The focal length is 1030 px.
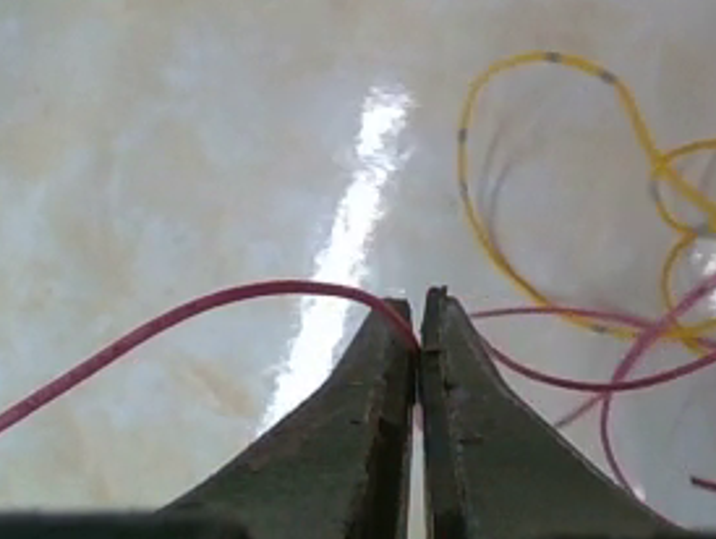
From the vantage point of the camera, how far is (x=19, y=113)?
0.284 metres

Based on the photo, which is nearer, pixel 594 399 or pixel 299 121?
pixel 594 399

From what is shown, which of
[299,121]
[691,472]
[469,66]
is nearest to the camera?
[691,472]

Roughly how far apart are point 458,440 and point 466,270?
0.128m

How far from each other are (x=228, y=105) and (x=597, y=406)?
0.114 m

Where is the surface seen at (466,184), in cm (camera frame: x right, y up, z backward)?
(2.4, 1.9, -22.1)

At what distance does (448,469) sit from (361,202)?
0.147m

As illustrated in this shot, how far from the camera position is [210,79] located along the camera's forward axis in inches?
10.02

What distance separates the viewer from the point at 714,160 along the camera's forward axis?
0.195 meters

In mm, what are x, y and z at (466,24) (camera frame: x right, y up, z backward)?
(24, 54, -222)

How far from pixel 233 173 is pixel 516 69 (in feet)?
0.245

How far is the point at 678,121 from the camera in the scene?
7.83 inches

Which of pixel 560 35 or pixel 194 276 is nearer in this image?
pixel 560 35

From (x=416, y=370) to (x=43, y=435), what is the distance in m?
0.183

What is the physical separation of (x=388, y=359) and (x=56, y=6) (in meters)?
0.202

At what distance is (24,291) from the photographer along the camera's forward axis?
28.1cm

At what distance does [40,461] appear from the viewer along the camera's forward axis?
0.904 ft

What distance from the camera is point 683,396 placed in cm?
19.7

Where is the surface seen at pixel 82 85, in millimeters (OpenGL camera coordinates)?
(-72, 49, -274)

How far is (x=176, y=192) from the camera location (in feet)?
0.846

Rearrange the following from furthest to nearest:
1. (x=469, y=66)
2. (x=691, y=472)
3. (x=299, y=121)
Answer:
(x=299, y=121) → (x=469, y=66) → (x=691, y=472)

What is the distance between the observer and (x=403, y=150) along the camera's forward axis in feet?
0.749
